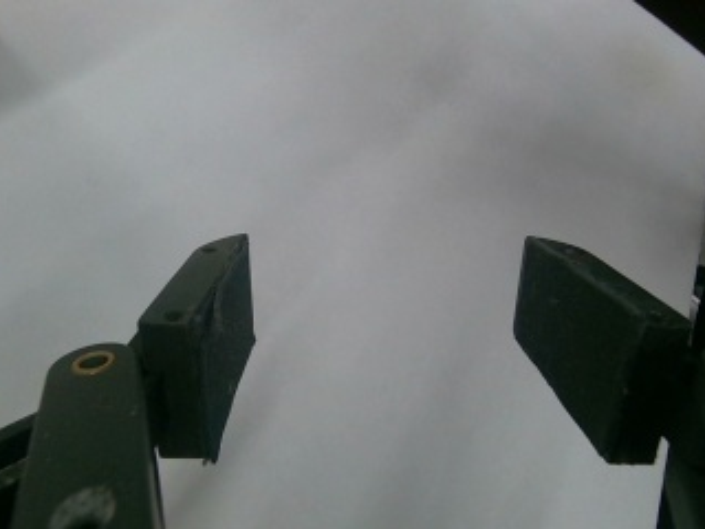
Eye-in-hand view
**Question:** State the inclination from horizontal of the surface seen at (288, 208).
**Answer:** 0 deg.

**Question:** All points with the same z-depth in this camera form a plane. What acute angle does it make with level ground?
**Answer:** 33 deg.

